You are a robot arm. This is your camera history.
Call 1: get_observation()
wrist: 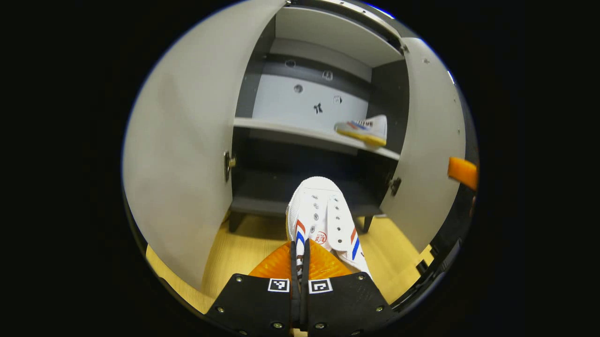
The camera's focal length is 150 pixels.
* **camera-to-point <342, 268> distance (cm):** 7.6
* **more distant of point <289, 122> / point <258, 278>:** point <289, 122>
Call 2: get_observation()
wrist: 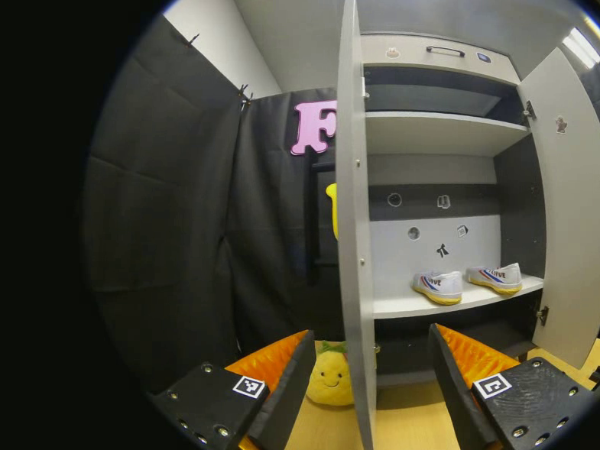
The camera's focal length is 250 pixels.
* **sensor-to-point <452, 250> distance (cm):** 64.5
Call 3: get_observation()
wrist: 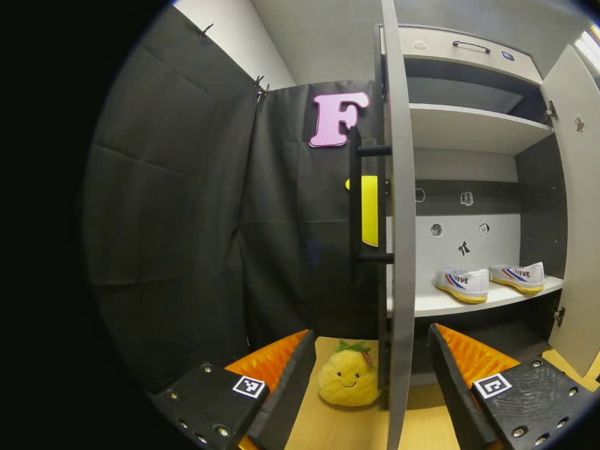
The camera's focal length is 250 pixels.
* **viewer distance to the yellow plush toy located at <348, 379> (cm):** 50.8
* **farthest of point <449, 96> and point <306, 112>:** point <306, 112>
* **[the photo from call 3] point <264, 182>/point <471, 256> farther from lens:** point <264, 182>
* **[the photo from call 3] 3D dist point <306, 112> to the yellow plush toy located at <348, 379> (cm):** 123.0
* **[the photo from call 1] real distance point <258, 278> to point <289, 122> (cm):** 30.5
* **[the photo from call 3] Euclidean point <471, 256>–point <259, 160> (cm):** 105.3
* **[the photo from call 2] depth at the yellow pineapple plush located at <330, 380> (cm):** 50.8
